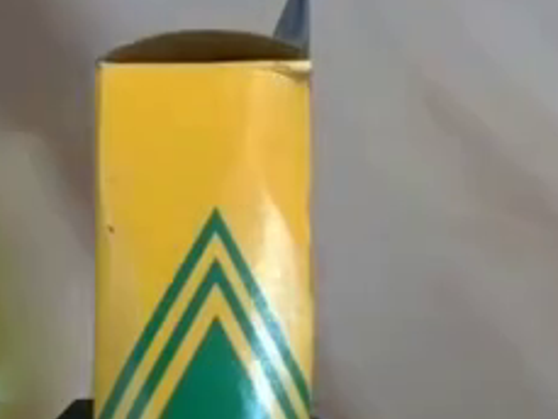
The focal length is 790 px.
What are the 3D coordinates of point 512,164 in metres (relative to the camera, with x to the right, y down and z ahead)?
(0.060, -0.011, 0.227)

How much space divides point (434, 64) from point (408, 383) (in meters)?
0.10

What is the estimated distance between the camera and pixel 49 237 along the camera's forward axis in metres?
0.23

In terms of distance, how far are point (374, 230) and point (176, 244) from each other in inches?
5.74

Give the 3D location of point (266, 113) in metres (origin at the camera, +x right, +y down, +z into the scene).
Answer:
(-0.002, -0.010, 0.088)

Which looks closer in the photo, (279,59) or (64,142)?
(279,59)

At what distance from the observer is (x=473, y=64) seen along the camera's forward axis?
24.5 centimetres

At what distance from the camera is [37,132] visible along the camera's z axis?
0.26 metres

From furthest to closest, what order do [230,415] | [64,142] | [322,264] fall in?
[64,142], [322,264], [230,415]

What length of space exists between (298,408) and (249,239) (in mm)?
18

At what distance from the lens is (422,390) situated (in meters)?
0.20

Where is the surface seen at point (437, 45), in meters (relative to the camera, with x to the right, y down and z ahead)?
(0.044, -0.047, 0.250)

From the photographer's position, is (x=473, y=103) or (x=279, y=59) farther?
(x=473, y=103)

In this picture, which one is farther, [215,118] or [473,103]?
[473,103]

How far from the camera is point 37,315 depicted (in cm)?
22.2

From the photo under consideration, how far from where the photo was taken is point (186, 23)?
0.27 meters

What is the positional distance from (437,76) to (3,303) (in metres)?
0.14

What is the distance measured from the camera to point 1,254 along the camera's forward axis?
234 mm

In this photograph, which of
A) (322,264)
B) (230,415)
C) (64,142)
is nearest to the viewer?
(230,415)

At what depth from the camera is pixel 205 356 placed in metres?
0.08

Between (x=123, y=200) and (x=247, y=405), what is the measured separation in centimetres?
2.5

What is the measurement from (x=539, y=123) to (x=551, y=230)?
33 millimetres

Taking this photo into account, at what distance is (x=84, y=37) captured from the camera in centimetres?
27.4
